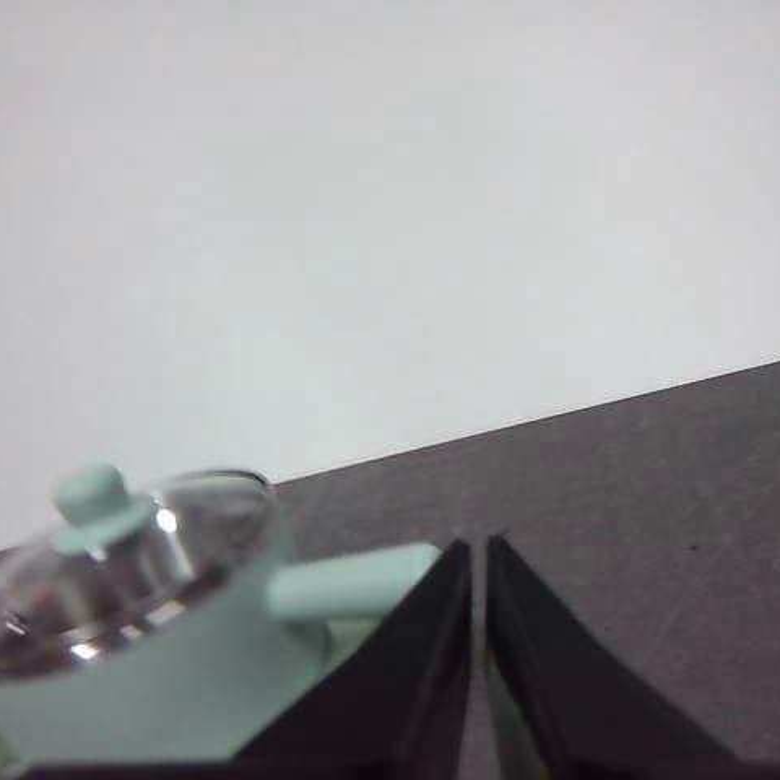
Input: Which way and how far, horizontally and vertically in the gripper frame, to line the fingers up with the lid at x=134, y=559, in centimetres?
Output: Left: 16.2 centimetres, down: 13.0 centimetres.
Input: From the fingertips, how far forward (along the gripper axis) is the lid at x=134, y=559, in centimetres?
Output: 19.2 centimetres.
